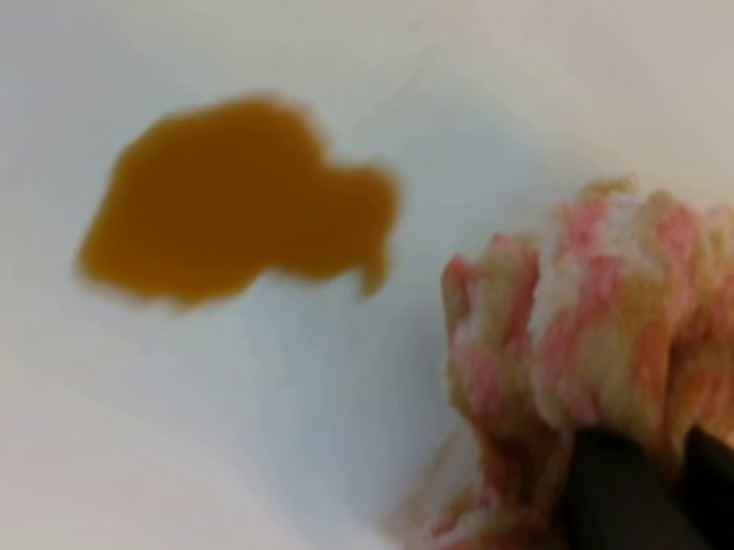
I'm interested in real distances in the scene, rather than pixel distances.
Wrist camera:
Based on this photo, what's the distance between point <364, 211> and point <32, 345>?
=> ~8.3 centimeters
Based on this photo, what's the distance between point <471, 177> and point <332, 505>?
=> ~8.8 centimeters
Based on this photo, what's the distance between point <266, 190> and point <369, 210>?
=> ~2.6 centimeters
I want to know how far point <364, 211> is from the camera.
=> ~17.3 centimeters
Tell me the distance from the camera to point <369, 210>.
=> ~17.3 centimeters
please estimate depth for point <471, 177>
=> ~17.8 centimeters
what depth is point <266, 190> at
=> ~17.1 centimeters
